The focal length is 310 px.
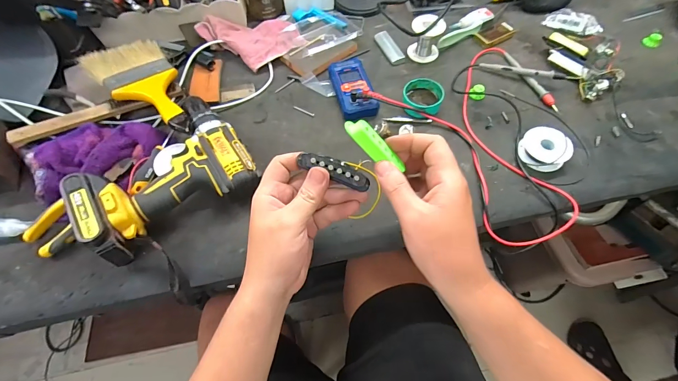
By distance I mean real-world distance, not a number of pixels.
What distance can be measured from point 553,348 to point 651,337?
112.7 cm

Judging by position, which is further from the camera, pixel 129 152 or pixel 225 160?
pixel 129 152

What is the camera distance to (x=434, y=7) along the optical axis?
60.3 cm

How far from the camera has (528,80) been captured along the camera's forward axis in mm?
503

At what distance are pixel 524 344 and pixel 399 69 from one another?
0.449 metres

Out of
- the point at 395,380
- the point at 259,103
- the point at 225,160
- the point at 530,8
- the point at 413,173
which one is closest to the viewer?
the point at 413,173

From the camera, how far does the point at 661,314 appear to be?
102.9 cm

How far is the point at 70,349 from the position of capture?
1023 mm

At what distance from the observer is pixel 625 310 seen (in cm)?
104.0

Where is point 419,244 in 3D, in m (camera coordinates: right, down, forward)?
(0.072, 0.049, 0.279)

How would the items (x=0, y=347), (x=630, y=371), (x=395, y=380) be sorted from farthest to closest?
(x=0, y=347) > (x=630, y=371) > (x=395, y=380)

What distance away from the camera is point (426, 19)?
0.523 meters

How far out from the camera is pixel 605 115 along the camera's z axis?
0.477 metres

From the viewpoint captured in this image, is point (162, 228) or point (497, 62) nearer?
point (162, 228)

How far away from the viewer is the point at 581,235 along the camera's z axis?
0.743 meters

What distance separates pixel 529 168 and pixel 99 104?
2.123ft

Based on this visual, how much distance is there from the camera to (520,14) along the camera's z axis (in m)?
0.599

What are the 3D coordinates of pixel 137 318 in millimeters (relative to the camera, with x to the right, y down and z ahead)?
(-626, 398, 967)

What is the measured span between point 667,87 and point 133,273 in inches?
32.89

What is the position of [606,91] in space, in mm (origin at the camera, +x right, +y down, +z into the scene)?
(411, -152, 477)

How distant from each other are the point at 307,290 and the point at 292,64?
75.5cm

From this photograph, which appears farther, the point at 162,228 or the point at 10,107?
the point at 10,107

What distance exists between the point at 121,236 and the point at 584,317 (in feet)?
4.388
